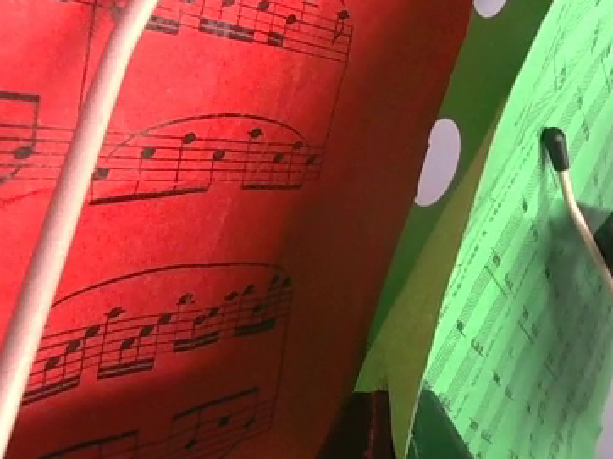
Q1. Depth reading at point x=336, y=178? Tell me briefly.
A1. 0.126 meters or so.

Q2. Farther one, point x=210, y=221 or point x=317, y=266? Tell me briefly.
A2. Probably point x=317, y=266.

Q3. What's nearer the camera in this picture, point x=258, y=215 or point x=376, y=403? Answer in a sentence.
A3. The nearer one is point x=376, y=403.

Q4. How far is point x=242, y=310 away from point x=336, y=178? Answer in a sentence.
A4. I get 0.030 meters.

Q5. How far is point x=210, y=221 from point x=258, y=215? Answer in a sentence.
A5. My estimate is 0.009 meters.

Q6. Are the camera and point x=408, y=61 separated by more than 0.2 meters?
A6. no

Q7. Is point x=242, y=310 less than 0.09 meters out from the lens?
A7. no

